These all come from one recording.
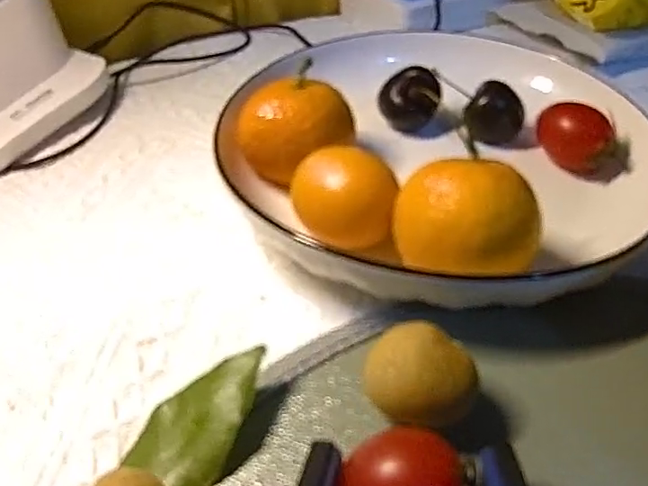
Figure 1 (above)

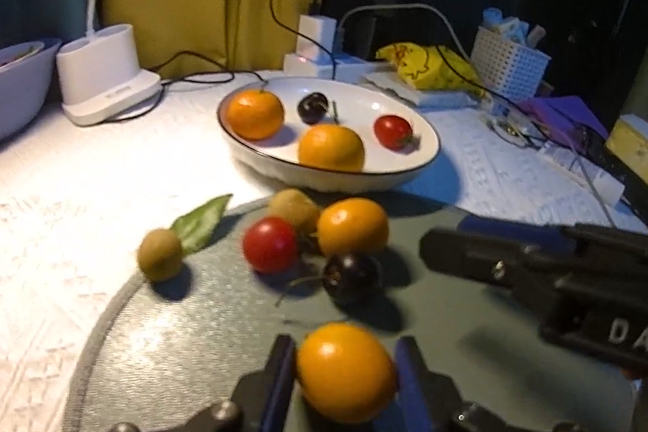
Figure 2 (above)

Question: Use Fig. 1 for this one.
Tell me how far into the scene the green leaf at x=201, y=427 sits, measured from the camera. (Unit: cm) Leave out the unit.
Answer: 13.2

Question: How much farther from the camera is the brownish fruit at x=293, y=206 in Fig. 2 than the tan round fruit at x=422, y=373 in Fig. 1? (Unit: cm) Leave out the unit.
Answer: 4.7

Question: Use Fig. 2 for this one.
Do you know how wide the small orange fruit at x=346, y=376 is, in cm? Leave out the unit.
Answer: 3.6

